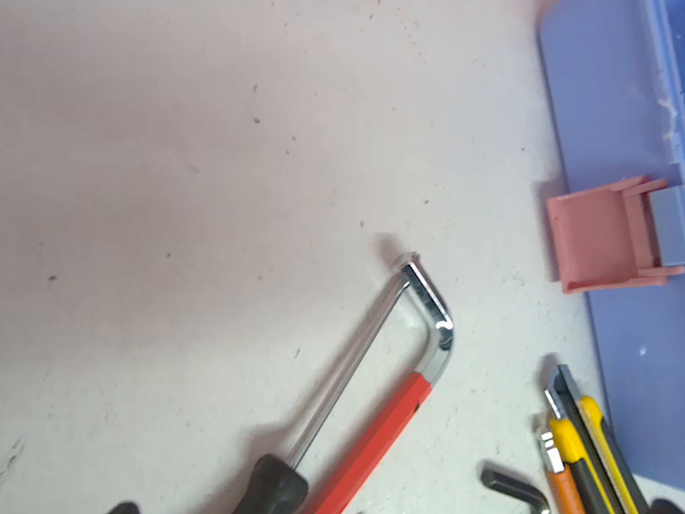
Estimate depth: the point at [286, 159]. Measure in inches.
Depth: 8.3 inches.
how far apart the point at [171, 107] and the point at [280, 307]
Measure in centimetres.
roughly 8.3 centimetres
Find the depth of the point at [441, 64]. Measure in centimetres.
Maybe 24.5 centimetres.
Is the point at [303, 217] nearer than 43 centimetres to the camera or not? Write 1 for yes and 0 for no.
1
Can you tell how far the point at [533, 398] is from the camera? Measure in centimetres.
The depth is 24.7 centimetres.
